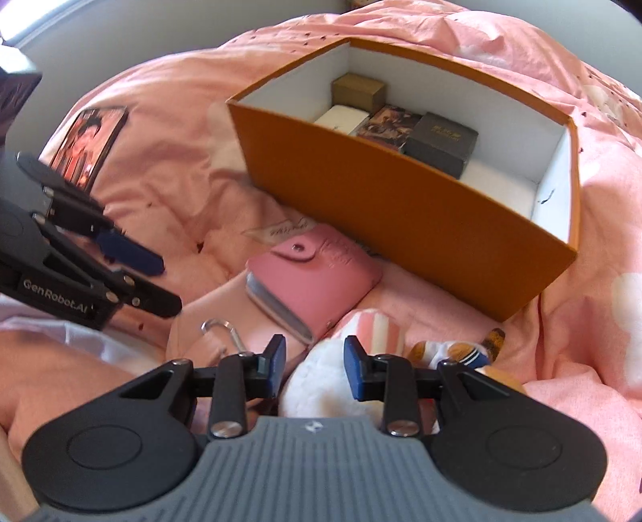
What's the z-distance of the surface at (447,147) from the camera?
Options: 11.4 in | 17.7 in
11.4 in
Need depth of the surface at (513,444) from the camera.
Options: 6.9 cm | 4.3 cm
4.3 cm
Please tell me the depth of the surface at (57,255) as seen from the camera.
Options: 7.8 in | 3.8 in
3.8 in
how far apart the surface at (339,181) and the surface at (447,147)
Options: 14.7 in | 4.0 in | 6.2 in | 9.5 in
6.2 in
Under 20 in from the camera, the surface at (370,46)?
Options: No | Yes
Yes
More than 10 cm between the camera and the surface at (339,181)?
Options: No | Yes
Yes
